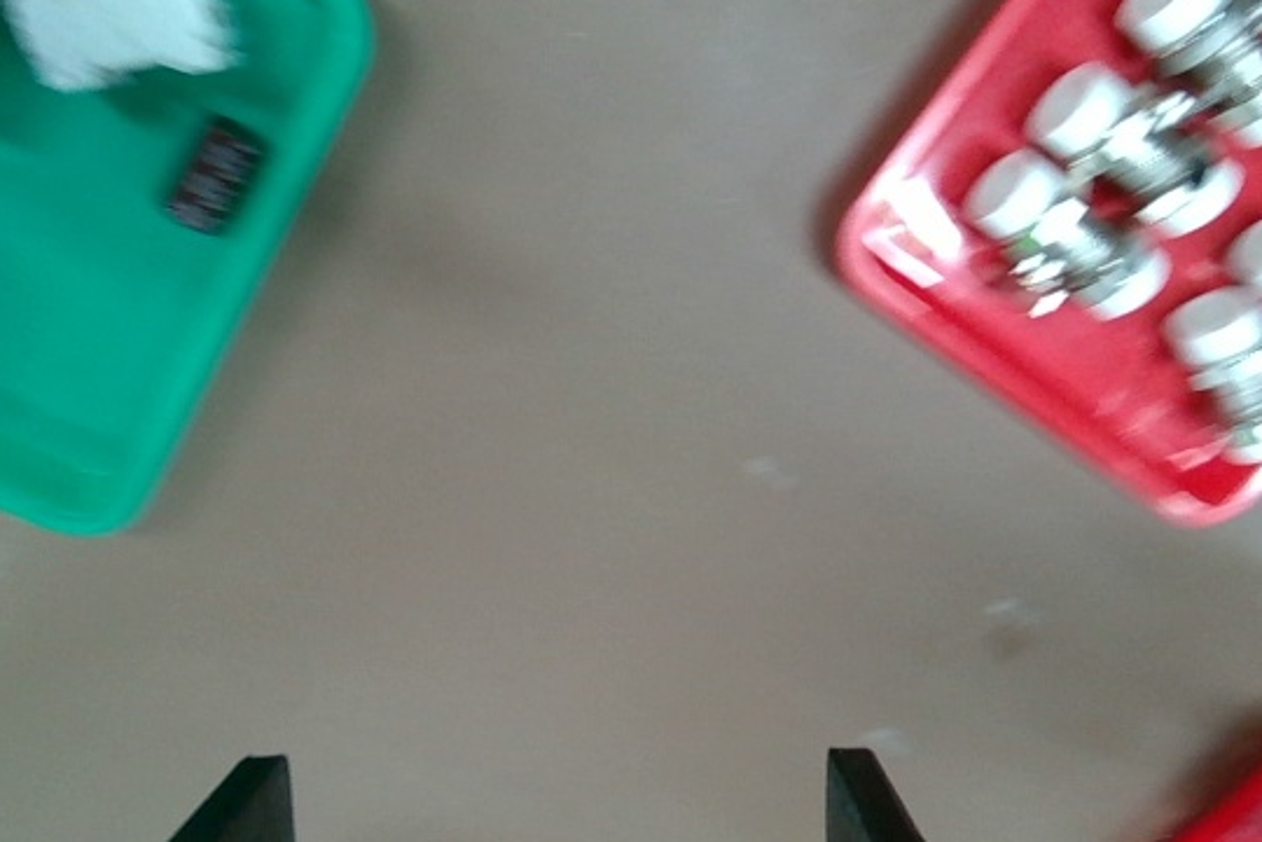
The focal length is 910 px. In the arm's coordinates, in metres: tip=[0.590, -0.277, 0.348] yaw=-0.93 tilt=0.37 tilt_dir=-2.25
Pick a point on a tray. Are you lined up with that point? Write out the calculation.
Tray: at (45, 382)
Where the gripper would land: (535, 257)
Error right in the picture ≈ -0.265 m
Error up in the picture ≈ -0.054 m
Picture right, in the arm's axes = (cos(yaw), sin(yaw)) = (cos(-0.93), sin(-0.93)) = (0.598, -0.802)
Picture up, in the arm's axes = (-sin(yaw), cos(yaw)) = (0.802, 0.598)
Move = error right × picture right + error up × picture up = -0.265 × (0.598, -0.802) + (-0.054) × (0.802, 0.598) = (-0.202, 0.180) m
Goal = tip + move = (0.590, -0.277) + (-0.202, 0.180) = (0.388, -0.097) m
Distance to move = √((-0.202)² + 0.180²) = 0.271 m
Lined up (within 0.02 m)? 0.271 ≥ 0.02, so no
